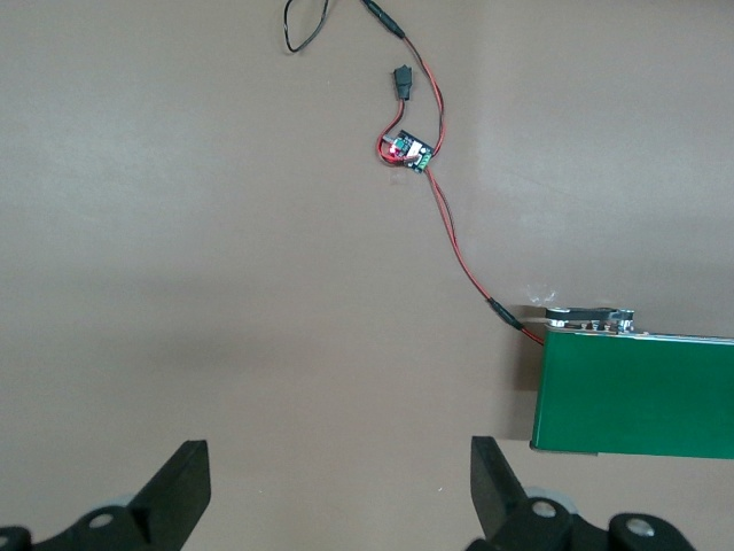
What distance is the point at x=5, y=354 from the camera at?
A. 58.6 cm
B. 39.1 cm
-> A
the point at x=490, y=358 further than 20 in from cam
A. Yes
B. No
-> A
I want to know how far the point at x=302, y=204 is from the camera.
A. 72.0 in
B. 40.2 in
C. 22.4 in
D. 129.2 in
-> C
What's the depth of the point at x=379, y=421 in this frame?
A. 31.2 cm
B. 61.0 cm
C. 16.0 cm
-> B
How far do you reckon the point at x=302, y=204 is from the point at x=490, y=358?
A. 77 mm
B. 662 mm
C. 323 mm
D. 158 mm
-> C
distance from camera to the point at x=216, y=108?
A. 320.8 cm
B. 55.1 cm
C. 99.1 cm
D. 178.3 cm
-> B
